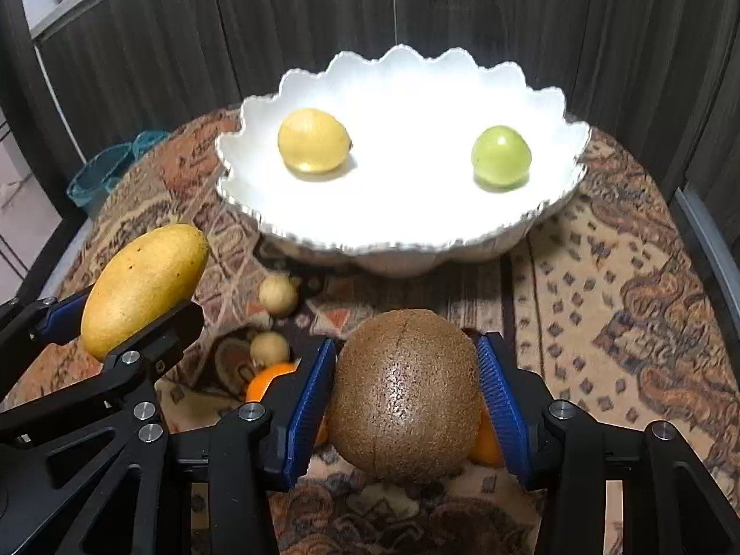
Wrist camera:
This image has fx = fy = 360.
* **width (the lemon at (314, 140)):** 59 millimeters
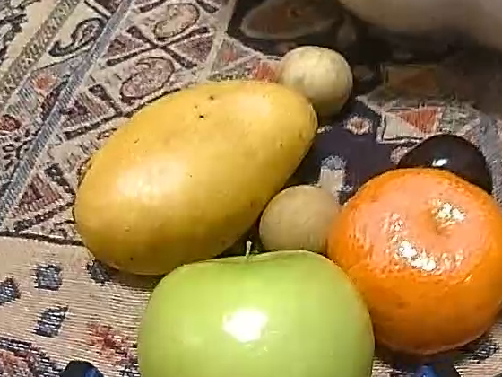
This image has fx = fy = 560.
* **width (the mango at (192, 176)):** 47 millimeters
